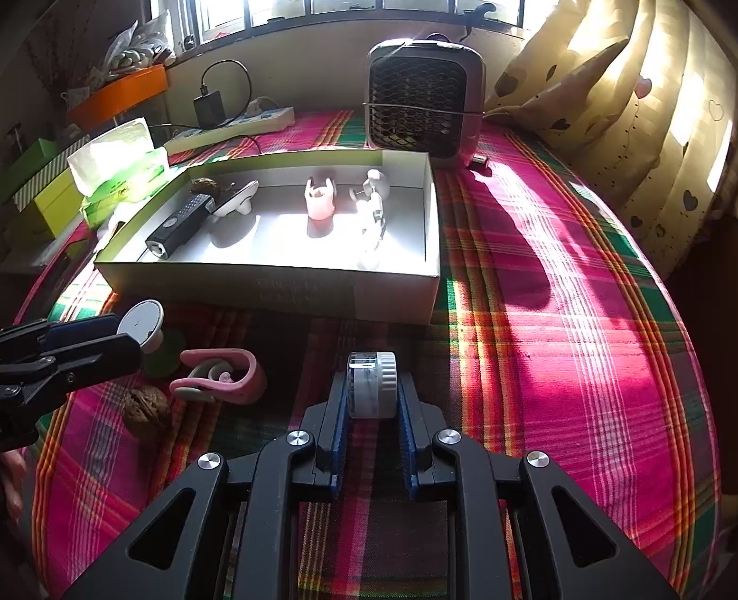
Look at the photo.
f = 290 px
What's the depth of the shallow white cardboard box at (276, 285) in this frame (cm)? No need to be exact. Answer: The depth is 14cm.
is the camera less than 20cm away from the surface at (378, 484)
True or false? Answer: True
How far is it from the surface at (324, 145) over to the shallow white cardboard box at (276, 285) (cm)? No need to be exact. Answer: roughly 27cm
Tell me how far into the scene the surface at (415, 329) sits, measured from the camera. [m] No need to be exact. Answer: It's 0.15m away.
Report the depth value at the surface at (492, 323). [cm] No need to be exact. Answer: About 15cm.
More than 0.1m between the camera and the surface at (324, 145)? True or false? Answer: True
